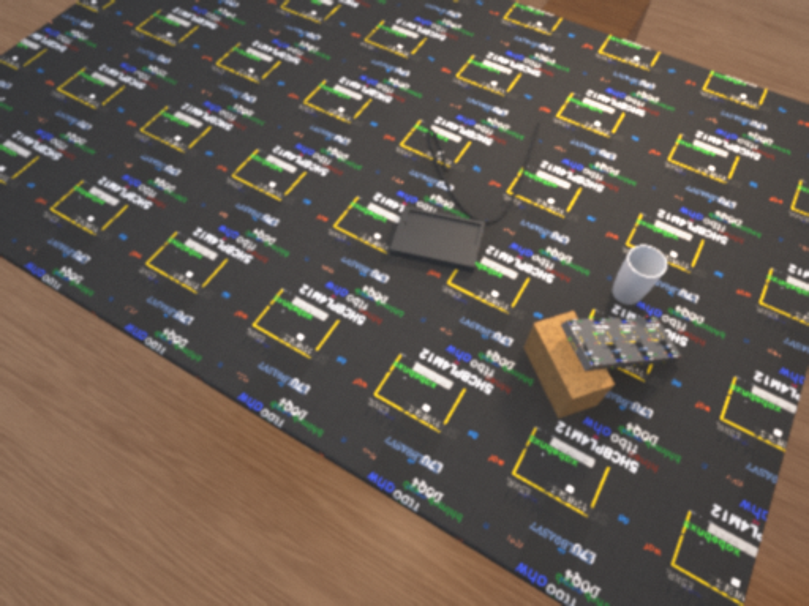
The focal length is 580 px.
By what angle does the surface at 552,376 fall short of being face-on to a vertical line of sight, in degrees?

89°

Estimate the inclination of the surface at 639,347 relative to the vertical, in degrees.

61°

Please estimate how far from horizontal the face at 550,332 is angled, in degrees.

1°

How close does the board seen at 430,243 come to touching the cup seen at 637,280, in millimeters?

206 mm

